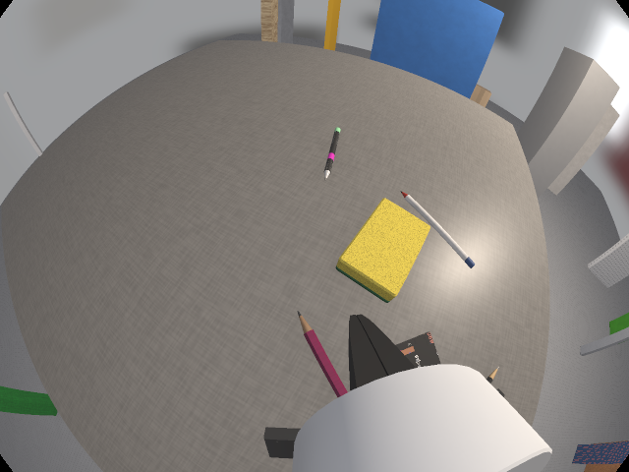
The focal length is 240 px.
Q: Let me know the depth of the pen seen at [439, 230]. Roughly is fine. Use a full sentence.
A: The pen seen at [439, 230] appears at a camera distance of 11 inches.
Q: I want the one farther from the camera, the pencil seen at [322, 358] or the sponge seen at [384, 250]. Use a full sentence.
A: Given the pencil seen at [322, 358] and the sponge seen at [384, 250], the farther one from the lens is the sponge.
Q: Depth estimate for the surface at [558, 169], please. Roughly is fine. Use a full sentence.
A: The range from the camera to the surface at [558, 169] is 45 inches.
Q: Say whether the surface at [358, 138] sits closer to the lens than the surface at [466, 294] does.
A: no
